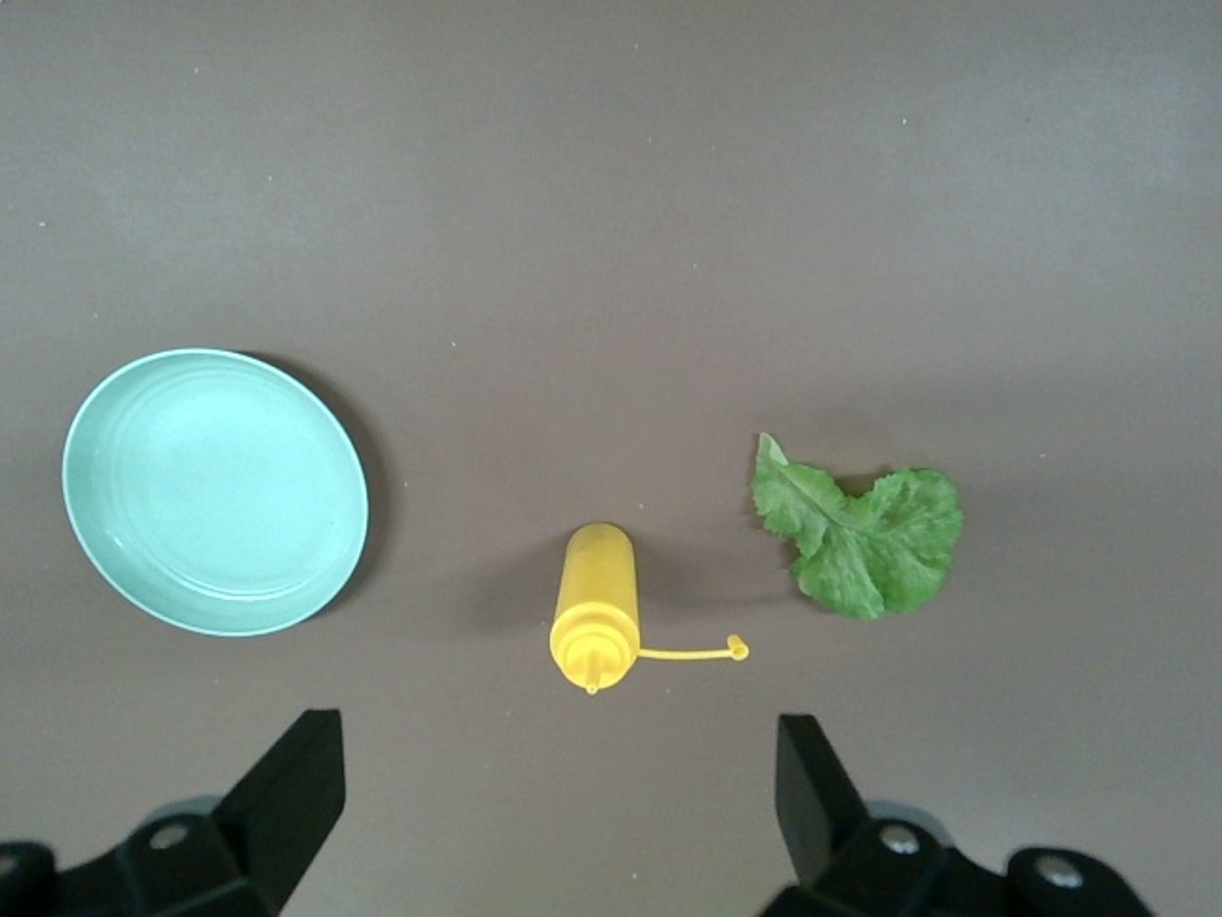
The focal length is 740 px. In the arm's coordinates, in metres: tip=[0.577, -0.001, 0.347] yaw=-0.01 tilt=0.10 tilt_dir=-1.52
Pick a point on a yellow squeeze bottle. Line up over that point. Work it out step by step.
Yellow squeeze bottle: pixel (596, 631)
Going straight down, the gripper lands at: (590, 438)
Error right in the picture ≈ 0.004 m
Error up in the picture ≈ -0.073 m
Picture right, in the arm's axes = (cos(yaw), sin(yaw)) = (cos(-0.01), sin(-0.01)) = (1.000, -0.010)
Picture up, in the arm's axes = (-sin(yaw), cos(yaw)) = (0.010, 1.000)
Move = error right · picture right + error up · picture up = 0.004 · (1.000, -0.010) + (-0.073) · (0.010, 1.000) = (0.003, -0.073) m
Goal = tip + move = (0.577, -0.001) + (0.003, -0.073) = (0.580, -0.074) m
Length of the move = √(0.003² + (-0.073)²) = 0.073 m
Lined up before the move (within 0.02 m)? 0.073 ≥ 0.02, so no
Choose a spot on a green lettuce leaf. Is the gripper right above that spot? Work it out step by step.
Green lettuce leaf: pixel (871, 562)
Going straight down, the gripper lands at: (590, 438)
Error right in the picture ≈ 0.195 m
Error up in the picture ≈ -0.090 m
Picture right, in the arm's axes = (cos(yaw), sin(yaw)) = (cos(-0.01), sin(-0.01)) = (1.000, -0.010)
Picture up, in the arm's axes = (-sin(yaw), cos(yaw)) = (0.010, 1.000)
Move = error right · picture right + error up · picture up = 0.195 · (1.000, -0.010) + (-0.090) · (0.010, 1.000) = (0.194, -0.092) m
Goal = tip + move = (0.577, -0.001) + (0.194, -0.092) = (0.771, -0.093) m
Length of the move = √(0.194² + (-0.092)²) = 0.215 m
Lined up (within 0.02 m)? 0.215 ≥ 0.02, so no
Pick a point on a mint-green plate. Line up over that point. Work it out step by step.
Mint-green plate: pixel (218, 501)
Going straight down, the gripper lands at: (590, 438)
Error right in the picture ≈ -0.256 m
Error up in the picture ≈ -0.039 m
Picture right, in the arm's axes = (cos(yaw), sin(yaw)) = (cos(-0.01), sin(-0.01)) = (1.000, -0.010)
Picture up, in the arm's axes = (-sin(yaw), cos(yaw)) = (0.010, 1.000)
Move = error right · picture right + error up · picture up = -0.256 · (1.000, -0.010) + (-0.039) · (0.010, 1.000) = (-0.256, -0.036) m
Goal = tip + move = (0.577, -0.001) + (-0.256, -0.036) = (0.321, -0.037) m
Length of the move = √((-0.256)² + (-0.036)²) = 0.259 m
Lined up before the move (within 0.02 m)? 0.259 ≥ 0.02, so no
